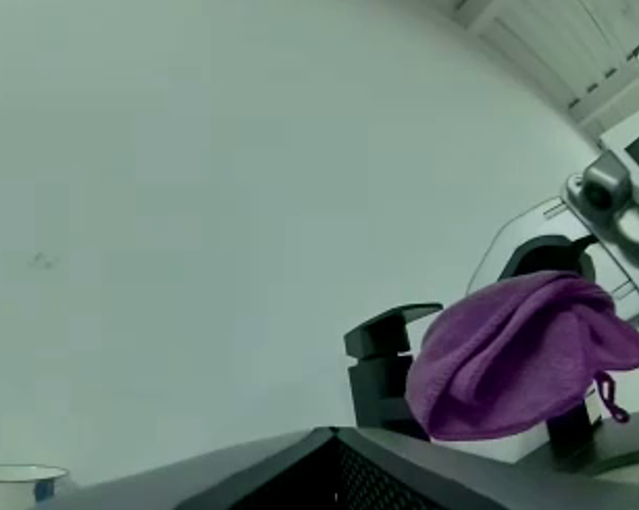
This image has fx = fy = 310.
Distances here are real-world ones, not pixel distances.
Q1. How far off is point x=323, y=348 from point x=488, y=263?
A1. ~0.170 meters

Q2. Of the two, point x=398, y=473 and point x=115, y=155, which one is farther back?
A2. I think point x=115, y=155.

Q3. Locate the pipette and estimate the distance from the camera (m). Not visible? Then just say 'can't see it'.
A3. can't see it

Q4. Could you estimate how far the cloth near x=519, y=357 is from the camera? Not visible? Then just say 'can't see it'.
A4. Close to 0.113 meters.

